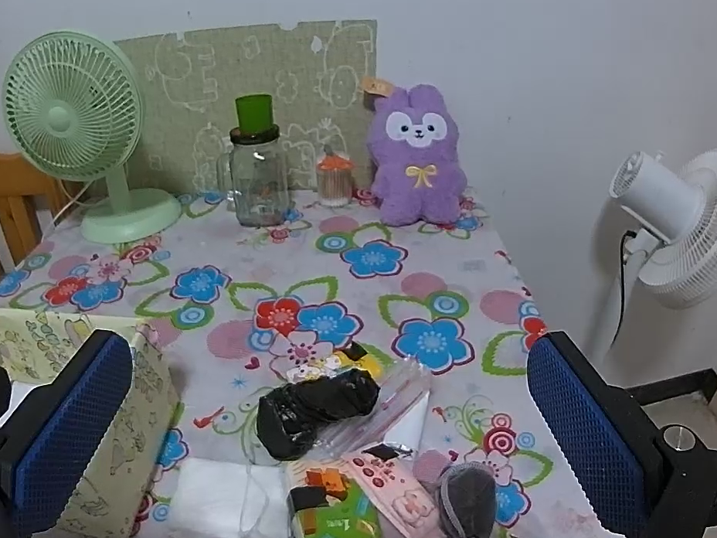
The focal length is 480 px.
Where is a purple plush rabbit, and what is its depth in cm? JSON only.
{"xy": [412, 138], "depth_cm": 67.9}
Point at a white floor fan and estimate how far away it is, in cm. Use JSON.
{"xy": [700, 215], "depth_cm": 59.7}
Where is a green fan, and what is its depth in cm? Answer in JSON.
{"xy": [73, 107], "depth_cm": 54.3}
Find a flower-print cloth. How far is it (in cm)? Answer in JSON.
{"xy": [240, 305], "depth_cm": 52.0}
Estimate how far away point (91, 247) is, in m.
0.658
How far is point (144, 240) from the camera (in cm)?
67.6
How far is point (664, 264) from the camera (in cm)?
64.5
